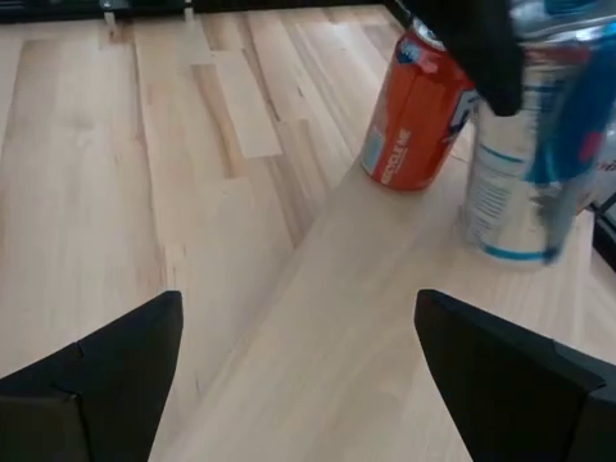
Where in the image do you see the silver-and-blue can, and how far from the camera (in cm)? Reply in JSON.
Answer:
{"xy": [537, 141], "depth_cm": 19.9}

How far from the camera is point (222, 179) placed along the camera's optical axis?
39.9 cm

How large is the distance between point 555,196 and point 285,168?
0.826 ft

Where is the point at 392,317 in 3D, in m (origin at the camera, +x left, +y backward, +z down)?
(-0.055, -0.282, 0.057)

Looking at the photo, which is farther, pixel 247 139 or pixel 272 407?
pixel 247 139

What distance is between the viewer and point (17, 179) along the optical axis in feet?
1.182

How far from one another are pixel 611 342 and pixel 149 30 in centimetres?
61.1

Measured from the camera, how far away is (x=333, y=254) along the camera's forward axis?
308 mm

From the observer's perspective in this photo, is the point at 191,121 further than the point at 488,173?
Yes

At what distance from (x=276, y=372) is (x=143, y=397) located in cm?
17.8

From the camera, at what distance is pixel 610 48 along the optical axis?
0.561 ft

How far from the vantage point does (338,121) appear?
1.574 ft

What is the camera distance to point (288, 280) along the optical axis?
28.8cm

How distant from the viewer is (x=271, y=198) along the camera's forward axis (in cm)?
39.2

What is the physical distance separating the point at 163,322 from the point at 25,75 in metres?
0.518

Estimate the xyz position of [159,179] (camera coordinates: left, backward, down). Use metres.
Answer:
(0.142, -0.387, -0.050)

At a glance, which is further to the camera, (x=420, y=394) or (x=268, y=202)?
(x=268, y=202)

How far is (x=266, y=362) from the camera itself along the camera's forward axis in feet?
0.817

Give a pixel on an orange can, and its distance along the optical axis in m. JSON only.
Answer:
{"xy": [411, 114], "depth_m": 0.293}
